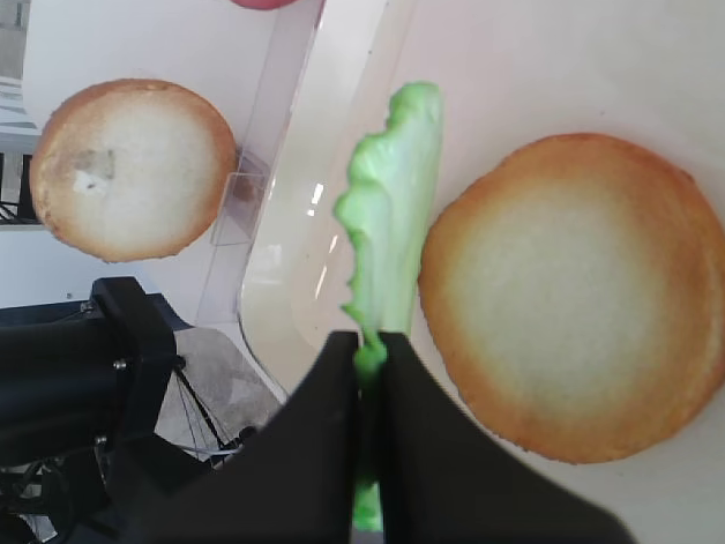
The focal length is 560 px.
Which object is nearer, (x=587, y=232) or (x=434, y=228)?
(x=587, y=232)

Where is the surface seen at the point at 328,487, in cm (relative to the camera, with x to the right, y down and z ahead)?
(-0.4, 2.4, 6.5)

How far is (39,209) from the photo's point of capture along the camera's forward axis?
0.255 m

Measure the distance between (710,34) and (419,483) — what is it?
0.501 ft

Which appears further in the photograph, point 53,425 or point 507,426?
point 53,425

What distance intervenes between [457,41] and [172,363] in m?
0.317

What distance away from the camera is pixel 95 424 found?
42.4 cm

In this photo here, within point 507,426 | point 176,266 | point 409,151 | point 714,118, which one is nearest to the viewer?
point 409,151

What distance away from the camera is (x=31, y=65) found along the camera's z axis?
573 millimetres

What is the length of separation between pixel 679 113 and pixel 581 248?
4.6 centimetres

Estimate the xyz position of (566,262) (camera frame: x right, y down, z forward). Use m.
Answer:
(0.062, -0.003, 0.170)

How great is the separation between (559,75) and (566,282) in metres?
0.068

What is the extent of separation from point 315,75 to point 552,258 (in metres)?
0.129

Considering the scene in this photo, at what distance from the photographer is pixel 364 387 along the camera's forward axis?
10.4 cm

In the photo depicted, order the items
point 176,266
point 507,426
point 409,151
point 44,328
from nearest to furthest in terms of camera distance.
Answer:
point 409,151 < point 507,426 < point 176,266 < point 44,328

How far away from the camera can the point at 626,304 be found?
158 millimetres

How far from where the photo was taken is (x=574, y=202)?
0.168 metres

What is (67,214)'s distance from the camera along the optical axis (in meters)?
0.260

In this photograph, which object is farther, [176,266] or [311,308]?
[176,266]

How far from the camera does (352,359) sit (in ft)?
0.343

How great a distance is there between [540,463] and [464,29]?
158mm

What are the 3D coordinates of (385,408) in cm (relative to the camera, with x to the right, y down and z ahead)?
(0.4, 2.3, 9.5)

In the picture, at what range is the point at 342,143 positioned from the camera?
0.258 metres
